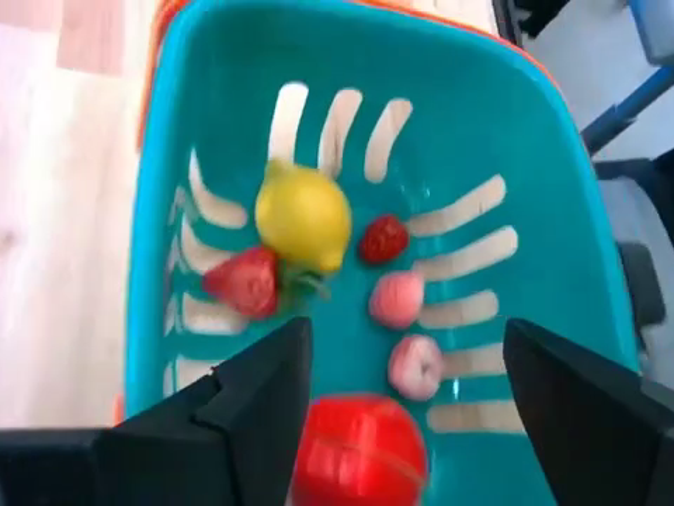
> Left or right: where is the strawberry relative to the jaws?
The strawberry? left.
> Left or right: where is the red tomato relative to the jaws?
The red tomato? left.
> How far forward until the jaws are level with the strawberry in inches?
About 3.4 in, forward only.
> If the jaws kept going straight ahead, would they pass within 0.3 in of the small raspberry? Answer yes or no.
No.
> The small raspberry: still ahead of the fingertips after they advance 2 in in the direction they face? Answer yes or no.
Yes.
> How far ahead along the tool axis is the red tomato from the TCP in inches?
About 1.5 in.
